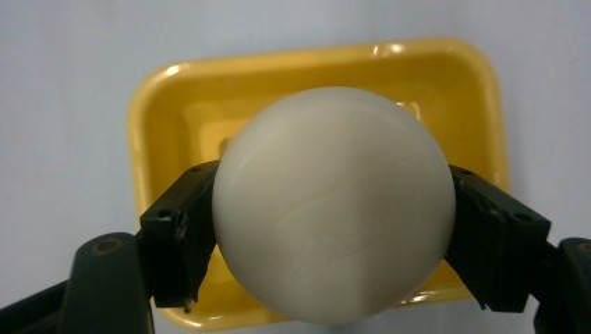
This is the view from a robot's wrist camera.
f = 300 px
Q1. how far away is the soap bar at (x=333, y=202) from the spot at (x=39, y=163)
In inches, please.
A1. roughly 5.6 inches

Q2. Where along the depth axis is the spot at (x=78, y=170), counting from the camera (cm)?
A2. About 13.7 centimetres from the camera.

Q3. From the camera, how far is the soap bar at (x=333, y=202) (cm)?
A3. 6.5 centimetres or so.

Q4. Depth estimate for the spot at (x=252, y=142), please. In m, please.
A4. About 0.068 metres.

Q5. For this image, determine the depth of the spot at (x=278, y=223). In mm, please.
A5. Looks like 66 millimetres.

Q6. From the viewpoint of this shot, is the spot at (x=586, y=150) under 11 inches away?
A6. yes

